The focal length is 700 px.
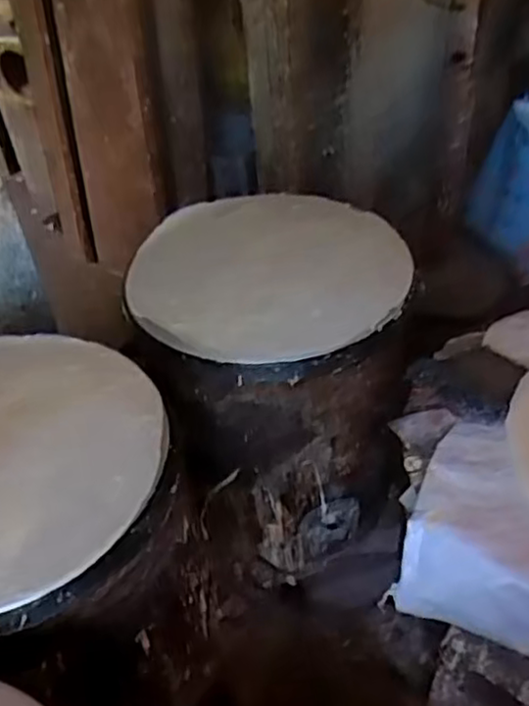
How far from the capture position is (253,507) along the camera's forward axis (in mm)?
1026

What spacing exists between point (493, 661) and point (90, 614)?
23.98 inches

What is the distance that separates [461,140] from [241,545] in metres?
1.111

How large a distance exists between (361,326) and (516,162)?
1122 millimetres

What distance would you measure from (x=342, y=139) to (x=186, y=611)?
1319mm

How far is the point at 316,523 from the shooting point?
1.046 meters

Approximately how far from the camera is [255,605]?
3.640ft

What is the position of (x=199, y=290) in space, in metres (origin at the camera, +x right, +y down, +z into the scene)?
(-0.083, -0.075, 0.915)

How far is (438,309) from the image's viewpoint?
6.074 ft

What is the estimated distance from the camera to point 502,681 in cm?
94.6

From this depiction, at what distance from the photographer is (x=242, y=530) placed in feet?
3.505

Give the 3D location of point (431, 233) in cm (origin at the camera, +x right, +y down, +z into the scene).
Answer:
(42.0, -28.7, 180.4)

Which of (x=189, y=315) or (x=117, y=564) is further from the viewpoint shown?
(x=189, y=315)

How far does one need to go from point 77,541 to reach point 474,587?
19.26 inches

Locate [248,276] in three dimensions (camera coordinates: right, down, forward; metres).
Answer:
(-0.020, -0.095, 0.940)

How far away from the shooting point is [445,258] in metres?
1.829

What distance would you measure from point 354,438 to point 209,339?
26.6 cm

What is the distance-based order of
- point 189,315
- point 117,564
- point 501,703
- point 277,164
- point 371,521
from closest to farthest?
point 117,564 < point 189,315 < point 501,703 < point 371,521 < point 277,164

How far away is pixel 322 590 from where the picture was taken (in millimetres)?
1262

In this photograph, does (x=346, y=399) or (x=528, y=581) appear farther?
(x=346, y=399)

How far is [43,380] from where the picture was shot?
0.819 meters

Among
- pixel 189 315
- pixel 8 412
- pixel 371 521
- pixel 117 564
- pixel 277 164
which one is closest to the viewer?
pixel 117 564

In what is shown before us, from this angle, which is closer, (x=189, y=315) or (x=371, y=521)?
(x=189, y=315)
